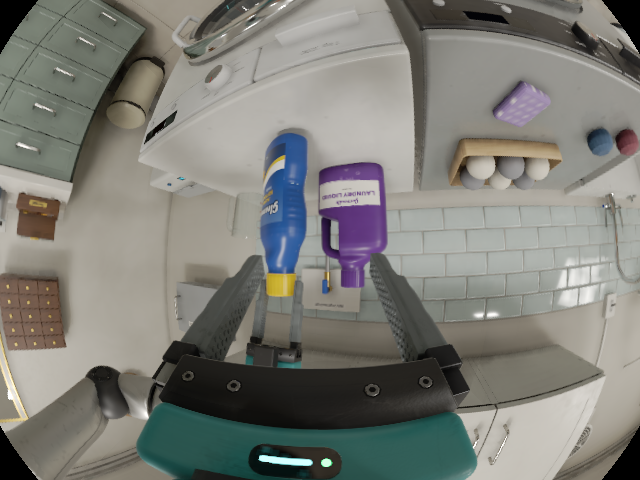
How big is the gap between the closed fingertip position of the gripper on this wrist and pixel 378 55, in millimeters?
245

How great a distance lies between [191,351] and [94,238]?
1.330m

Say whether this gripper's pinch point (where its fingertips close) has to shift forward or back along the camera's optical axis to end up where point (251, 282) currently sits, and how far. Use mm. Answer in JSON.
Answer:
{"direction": "back", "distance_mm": 32}

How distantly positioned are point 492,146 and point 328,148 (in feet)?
1.097

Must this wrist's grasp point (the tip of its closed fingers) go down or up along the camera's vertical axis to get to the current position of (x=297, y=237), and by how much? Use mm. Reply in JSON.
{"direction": "up", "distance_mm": 22}

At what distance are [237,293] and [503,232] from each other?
0.807 m

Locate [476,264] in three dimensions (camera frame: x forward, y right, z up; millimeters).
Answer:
(603, 512, -80)

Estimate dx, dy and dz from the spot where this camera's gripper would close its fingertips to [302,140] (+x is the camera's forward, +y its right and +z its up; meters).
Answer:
(0.176, -0.026, 0.183)

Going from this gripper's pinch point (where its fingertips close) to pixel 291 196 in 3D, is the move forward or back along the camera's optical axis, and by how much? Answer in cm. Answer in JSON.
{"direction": "forward", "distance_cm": 16.1}

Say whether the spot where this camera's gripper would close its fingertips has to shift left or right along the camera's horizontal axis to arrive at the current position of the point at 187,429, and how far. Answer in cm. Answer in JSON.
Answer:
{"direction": "left", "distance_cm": 2.8}

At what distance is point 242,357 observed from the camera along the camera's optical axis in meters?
0.672

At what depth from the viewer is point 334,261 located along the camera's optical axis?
0.790m

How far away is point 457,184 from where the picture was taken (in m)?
0.487

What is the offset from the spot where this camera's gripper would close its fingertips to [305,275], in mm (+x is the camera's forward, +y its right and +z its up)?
(642, -50, -112)

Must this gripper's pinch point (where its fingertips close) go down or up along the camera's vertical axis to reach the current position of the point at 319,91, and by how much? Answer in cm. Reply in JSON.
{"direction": "up", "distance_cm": 22.4}

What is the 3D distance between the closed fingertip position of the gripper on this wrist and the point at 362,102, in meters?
0.258

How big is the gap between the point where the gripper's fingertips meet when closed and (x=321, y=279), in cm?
63.0

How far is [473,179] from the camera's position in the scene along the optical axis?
40.7cm

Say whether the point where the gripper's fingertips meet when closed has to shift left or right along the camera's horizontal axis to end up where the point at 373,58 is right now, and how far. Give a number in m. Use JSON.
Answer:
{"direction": "right", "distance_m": 0.066}

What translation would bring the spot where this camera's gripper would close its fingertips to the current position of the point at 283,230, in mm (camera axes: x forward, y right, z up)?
(152, -50, 32)
